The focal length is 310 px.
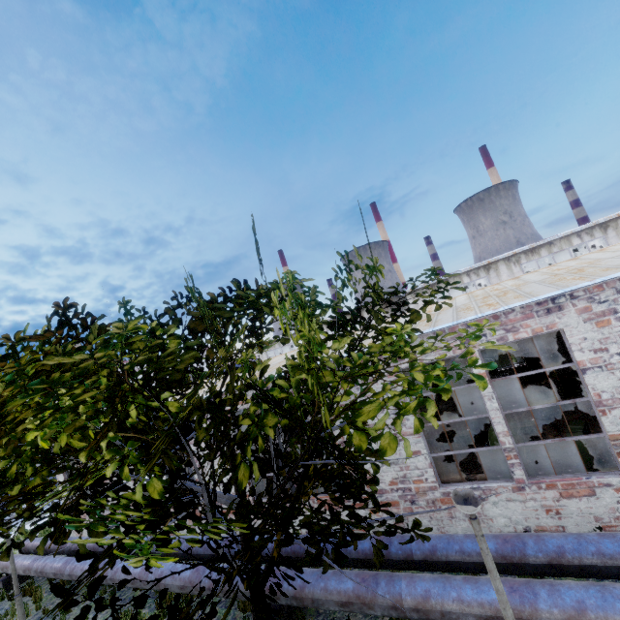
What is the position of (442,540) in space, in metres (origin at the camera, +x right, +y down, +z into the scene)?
(2.53, 4.40, 5.93)

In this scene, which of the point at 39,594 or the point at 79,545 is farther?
the point at 39,594

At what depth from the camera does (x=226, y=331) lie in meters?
6.12

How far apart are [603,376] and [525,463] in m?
2.86

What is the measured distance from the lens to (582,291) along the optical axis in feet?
21.4

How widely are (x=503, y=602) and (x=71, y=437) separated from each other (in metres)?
4.92

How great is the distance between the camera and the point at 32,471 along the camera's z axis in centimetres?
304

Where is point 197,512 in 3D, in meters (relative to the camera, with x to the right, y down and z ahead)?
(-4.35, 7.82, 11.94)

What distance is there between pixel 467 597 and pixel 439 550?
3.71ft

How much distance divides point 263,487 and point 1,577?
36.1 feet

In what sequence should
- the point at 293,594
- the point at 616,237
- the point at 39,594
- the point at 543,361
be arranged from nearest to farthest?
the point at 293,594 < the point at 39,594 < the point at 543,361 < the point at 616,237

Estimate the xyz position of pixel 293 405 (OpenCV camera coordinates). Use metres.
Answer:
(-0.18, 1.03, 3.36)

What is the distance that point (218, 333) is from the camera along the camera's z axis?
19.2 ft

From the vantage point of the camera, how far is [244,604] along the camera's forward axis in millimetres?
7426

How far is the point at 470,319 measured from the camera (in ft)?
24.0

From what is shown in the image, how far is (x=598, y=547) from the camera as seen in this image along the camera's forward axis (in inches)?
189

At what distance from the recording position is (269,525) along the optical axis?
3.07 m

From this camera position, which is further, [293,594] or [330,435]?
[293,594]

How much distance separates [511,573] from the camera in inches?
208

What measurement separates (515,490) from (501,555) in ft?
7.70

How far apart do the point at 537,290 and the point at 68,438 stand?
959 centimetres

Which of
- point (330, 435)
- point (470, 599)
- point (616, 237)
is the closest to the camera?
point (330, 435)

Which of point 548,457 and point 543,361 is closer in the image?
point 548,457
